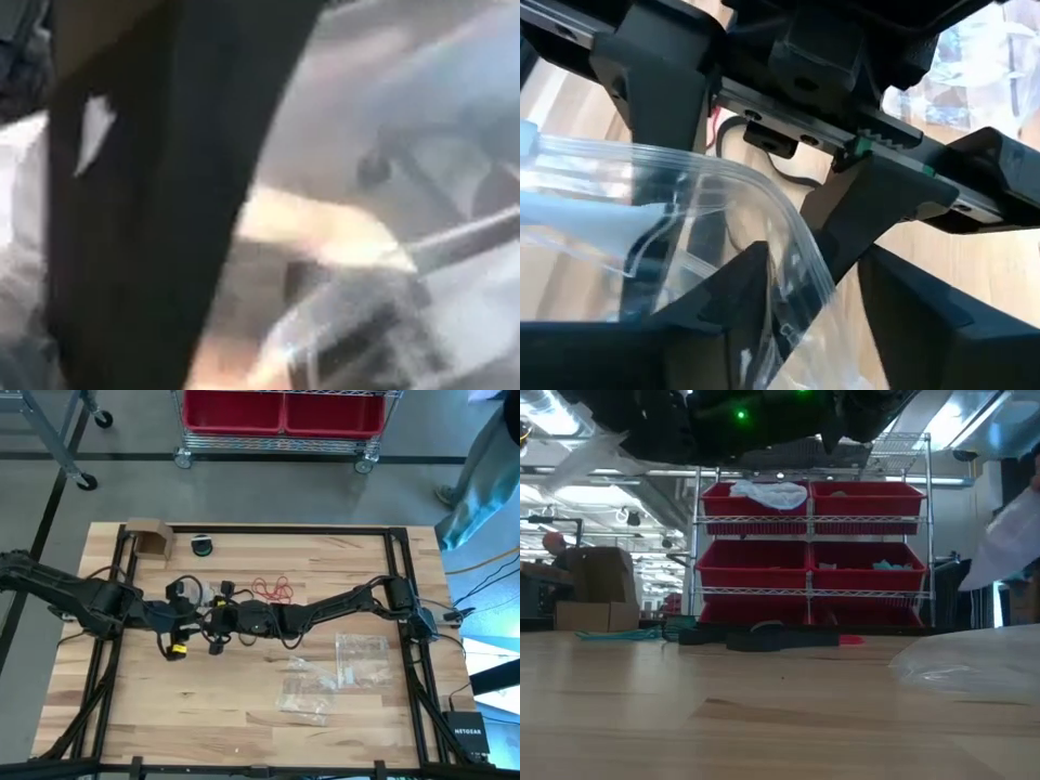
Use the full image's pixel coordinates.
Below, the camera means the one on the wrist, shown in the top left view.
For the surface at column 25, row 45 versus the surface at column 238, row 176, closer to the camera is the surface at column 238, row 176.
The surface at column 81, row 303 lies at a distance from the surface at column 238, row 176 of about 2.0 centimetres.
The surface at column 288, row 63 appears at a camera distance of 7.7 centimetres.
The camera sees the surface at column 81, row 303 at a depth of 7.8 centimetres.
